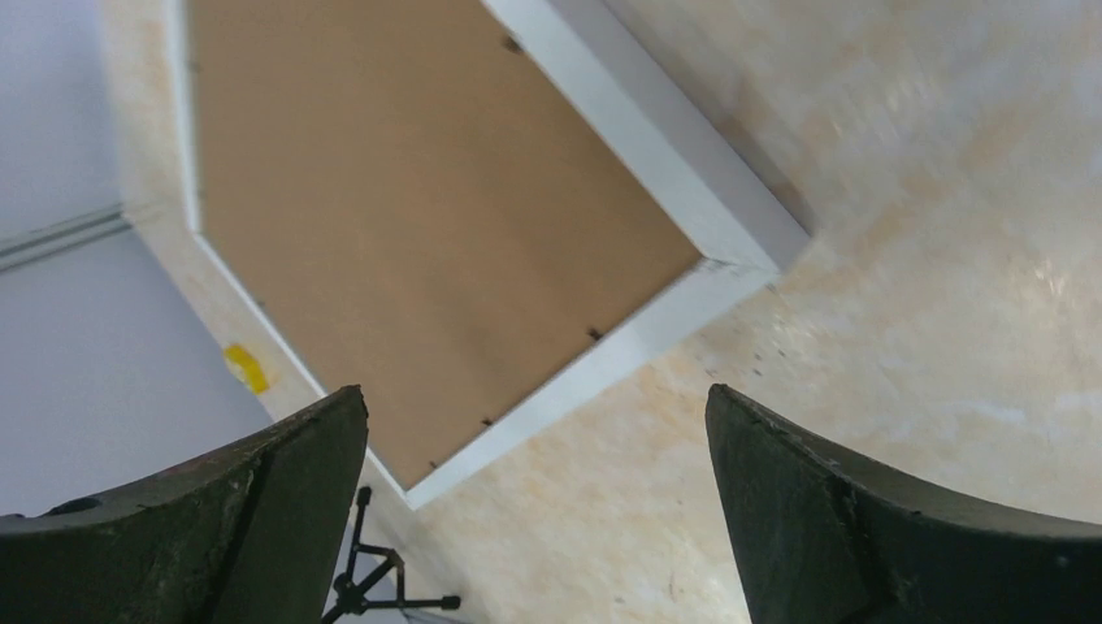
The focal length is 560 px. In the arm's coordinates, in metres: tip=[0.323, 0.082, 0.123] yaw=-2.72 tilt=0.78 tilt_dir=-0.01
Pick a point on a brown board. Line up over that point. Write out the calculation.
Brown board: pixel (442, 237)
Spot straight below the gripper: (690, 284)
Error right in the picture: about -0.136 m
Error up in the picture: about -0.023 m, after correcting for the viewing angle (in raw pixels, the point is above the landing spot)
Picture right, in the arm's axes = (cos(yaw), sin(yaw)) = (cos(-2.72), sin(-2.72)) = (-0.912, -0.409)
Picture up, in the arm's axes = (-sin(yaw), cos(yaw)) = (0.409, -0.912)
Move = error right * picture right + error up * picture up = -0.136 * (-0.912, -0.409) + (-0.023) * (0.409, -0.912) = (0.115, 0.077) m
Goal = tip + move = (0.323, 0.082) + (0.115, 0.077) = (0.438, 0.159) m
Distance to move = sqrt(0.115^2 + 0.077^2) = 0.138 m
Lined up before the move (within 0.02 m)? 0.138 >= 0.02, so no
